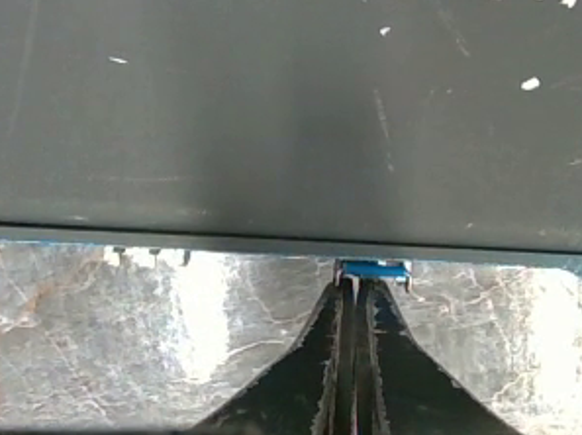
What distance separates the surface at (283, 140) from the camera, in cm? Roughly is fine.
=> roughly 12 cm
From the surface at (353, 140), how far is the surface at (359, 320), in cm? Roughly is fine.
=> roughly 3 cm
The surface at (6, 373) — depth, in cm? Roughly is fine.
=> roughly 18 cm
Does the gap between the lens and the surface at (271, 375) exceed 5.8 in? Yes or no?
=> no
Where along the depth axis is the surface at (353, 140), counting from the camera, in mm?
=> roughly 121 mm
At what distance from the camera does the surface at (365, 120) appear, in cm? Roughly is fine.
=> roughly 12 cm
